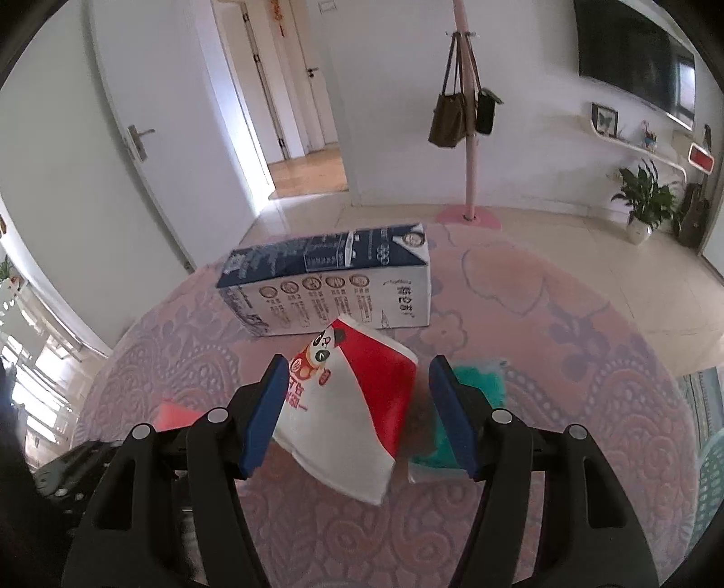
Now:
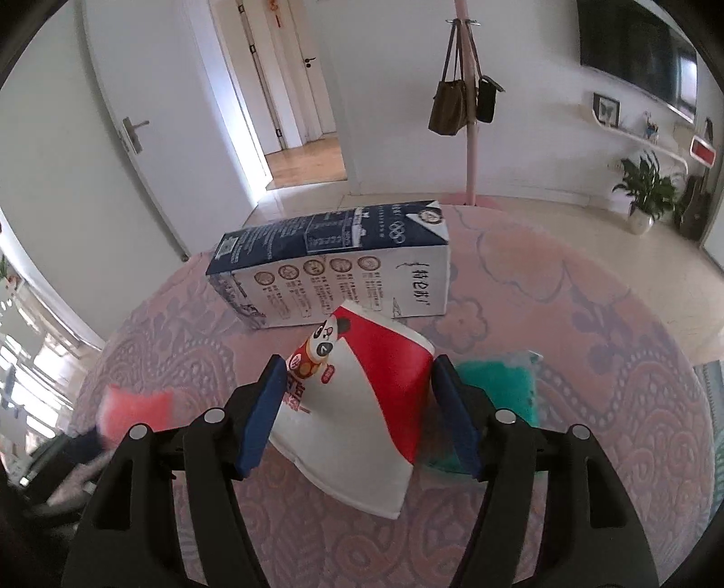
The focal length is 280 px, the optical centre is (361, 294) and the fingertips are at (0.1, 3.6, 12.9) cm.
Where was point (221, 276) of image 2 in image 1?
[229, 289]
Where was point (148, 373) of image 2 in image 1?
[157, 375]
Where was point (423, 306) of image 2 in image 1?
[408, 318]
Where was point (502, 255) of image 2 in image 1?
[484, 271]
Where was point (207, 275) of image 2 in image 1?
[217, 288]
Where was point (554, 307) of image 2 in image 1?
[531, 319]
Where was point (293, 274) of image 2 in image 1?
[294, 289]
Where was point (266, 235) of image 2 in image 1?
[270, 255]
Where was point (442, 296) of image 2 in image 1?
[425, 309]
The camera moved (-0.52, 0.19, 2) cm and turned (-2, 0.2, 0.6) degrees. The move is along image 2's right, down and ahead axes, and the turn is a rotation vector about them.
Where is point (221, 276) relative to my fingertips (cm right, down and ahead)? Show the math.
Match in image 1: (229, 289)
Lens distortion: small
Without the rotation = (229, 289) rotated by (2, -0.2, -0.6) degrees = (228, 281)
Disparity in x = 228 - 221 = 7 px, too small to triangulate
Estimated depth ≈ 13.6 cm
Right of the camera ≈ -7.5 cm
Down from the camera ≈ -0.9 cm
From the fingertips = (right, down, depth) - fingertips = (-7.5, -0.9, 13.6) - (0.1, 3.6, 12.9) = (-7.6, -4.5, 0.7) cm
Would closing now pinch that exact spot? no
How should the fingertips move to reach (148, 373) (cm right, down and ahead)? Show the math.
Match in image 1: (157, 375)
Lens distortion: too large to triangulate
Estimated depth ≈ 17.0 cm
Right of the camera ≈ -17.2 cm
Down from the camera ≈ 6.4 cm
From the fingertips = (right, down, depth) - fingertips = (-17.2, 6.4, 17.0) - (0.1, 3.6, 12.9) = (-17.3, 2.8, 4.1) cm
Would closing now pinch that exact spot? no
